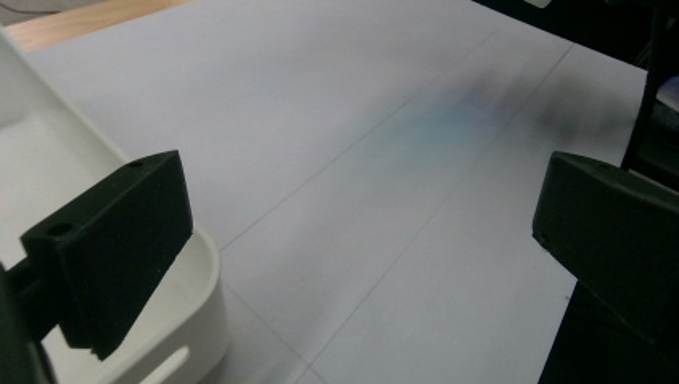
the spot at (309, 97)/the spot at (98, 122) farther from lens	The spot at (309, 97).
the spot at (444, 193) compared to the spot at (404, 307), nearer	The spot at (404, 307).
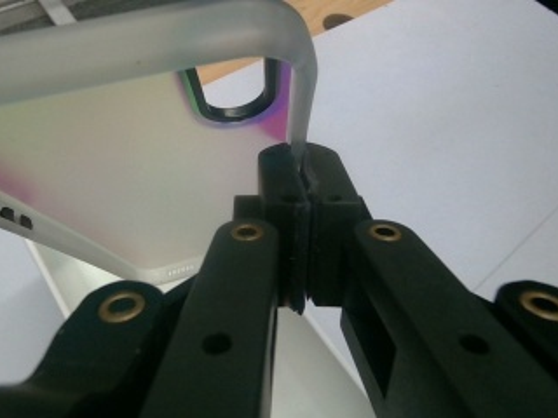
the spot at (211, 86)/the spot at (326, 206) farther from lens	The spot at (211, 86).
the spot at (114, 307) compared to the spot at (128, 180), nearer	The spot at (114, 307).
